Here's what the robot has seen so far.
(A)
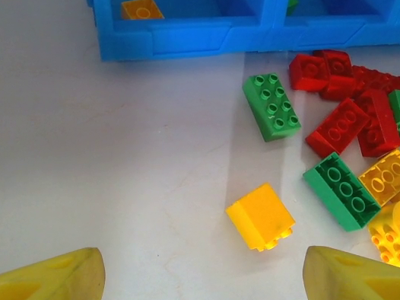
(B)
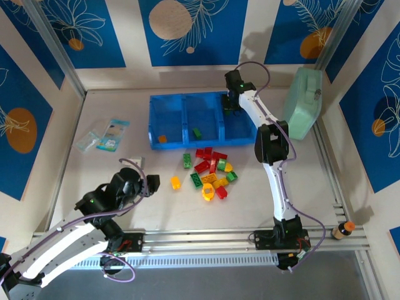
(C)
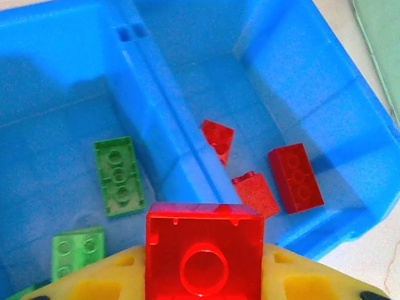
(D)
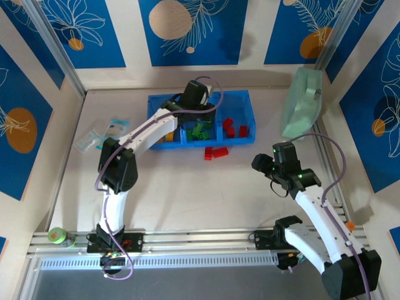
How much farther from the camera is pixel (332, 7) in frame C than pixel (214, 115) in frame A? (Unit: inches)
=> 4.9 inches
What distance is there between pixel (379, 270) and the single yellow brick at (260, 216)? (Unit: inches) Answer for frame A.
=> 6.0 inches
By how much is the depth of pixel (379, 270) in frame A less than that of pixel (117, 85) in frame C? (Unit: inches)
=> 6.2 inches
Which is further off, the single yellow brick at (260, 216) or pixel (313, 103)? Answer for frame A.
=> pixel (313, 103)
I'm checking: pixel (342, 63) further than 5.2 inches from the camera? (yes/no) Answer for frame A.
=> yes
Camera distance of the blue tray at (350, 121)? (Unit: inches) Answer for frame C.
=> 9.5 inches
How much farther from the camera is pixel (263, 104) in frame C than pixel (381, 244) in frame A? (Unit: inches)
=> 2.6 inches
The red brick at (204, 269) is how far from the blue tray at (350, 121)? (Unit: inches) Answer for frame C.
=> 8.5 inches
